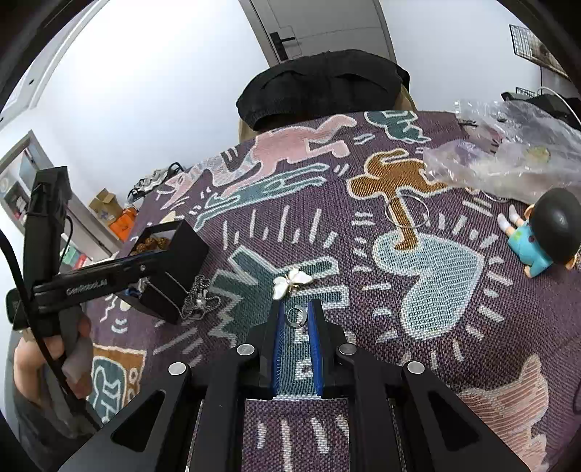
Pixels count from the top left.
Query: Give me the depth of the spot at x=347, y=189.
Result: 273 millimeters
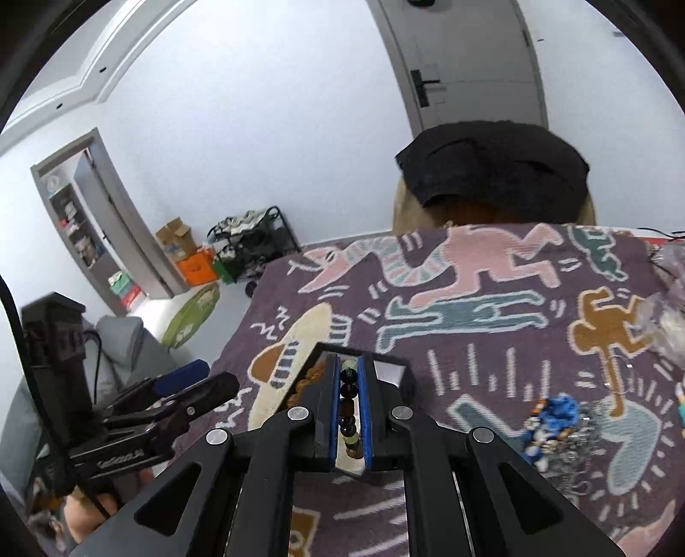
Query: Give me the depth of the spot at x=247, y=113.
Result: 1339 millimeters
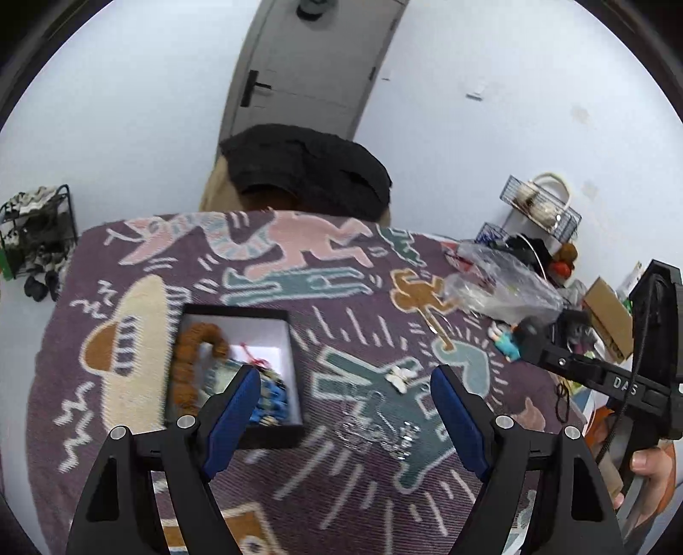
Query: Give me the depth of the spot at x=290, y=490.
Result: 168 millimeters
